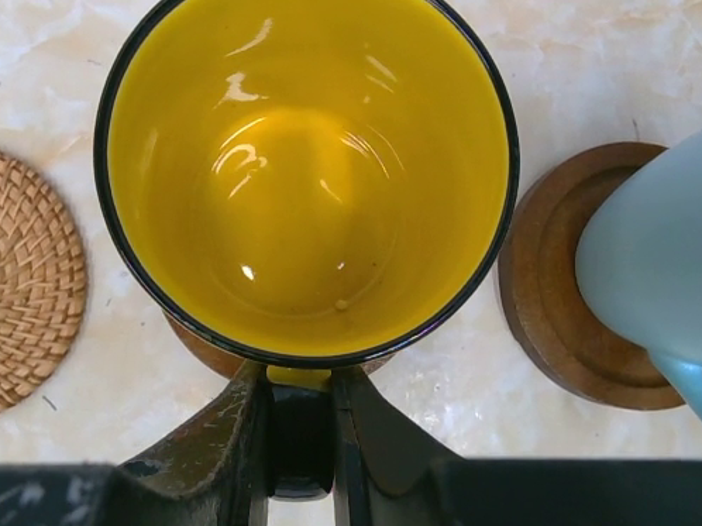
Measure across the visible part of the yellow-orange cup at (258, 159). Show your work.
Actual size ≈ 8.8 cm
Edges: (95, 159), (518, 159)
Size in the image = 518 - 95 = 423 px
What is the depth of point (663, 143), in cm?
23.7
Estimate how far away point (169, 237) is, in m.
0.139
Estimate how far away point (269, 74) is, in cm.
15.0
